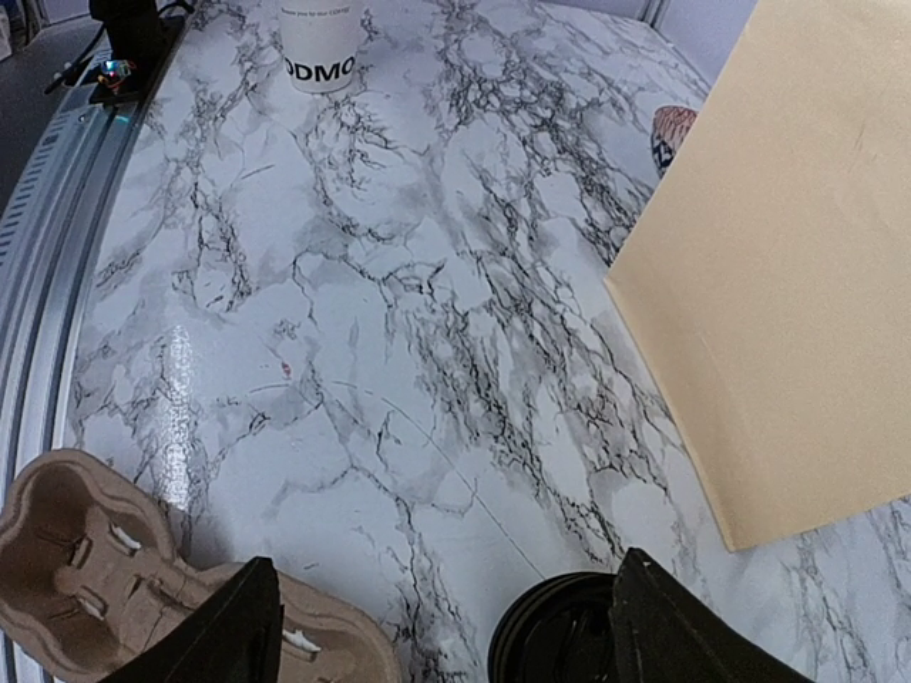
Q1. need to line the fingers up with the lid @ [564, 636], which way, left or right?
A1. right

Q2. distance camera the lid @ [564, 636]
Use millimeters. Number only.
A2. 200

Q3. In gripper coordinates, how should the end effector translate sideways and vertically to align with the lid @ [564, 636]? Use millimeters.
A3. 56 to the right and 128 down

